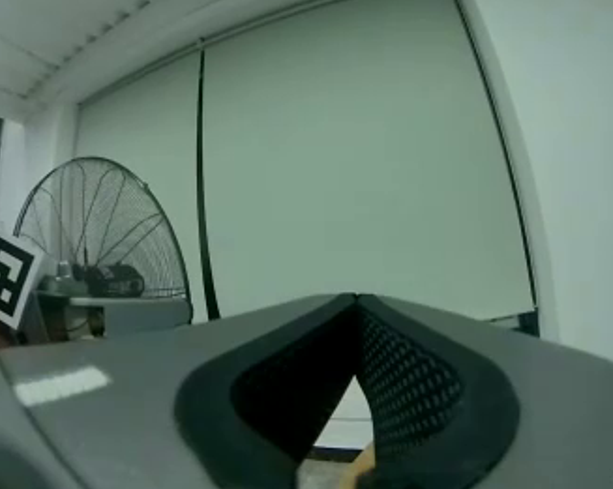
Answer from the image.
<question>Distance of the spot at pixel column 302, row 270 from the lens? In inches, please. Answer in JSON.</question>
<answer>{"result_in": 60.7}</answer>
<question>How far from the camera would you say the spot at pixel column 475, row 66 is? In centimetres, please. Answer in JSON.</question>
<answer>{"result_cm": 107.4}</answer>
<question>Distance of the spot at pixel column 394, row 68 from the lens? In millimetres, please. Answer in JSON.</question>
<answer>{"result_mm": 1240}</answer>
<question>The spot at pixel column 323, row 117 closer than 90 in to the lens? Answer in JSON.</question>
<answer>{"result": true}</answer>
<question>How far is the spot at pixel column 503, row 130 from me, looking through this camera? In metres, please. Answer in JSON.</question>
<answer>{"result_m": 1.064}</answer>
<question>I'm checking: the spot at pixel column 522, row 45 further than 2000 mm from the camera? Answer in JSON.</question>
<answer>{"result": false}</answer>
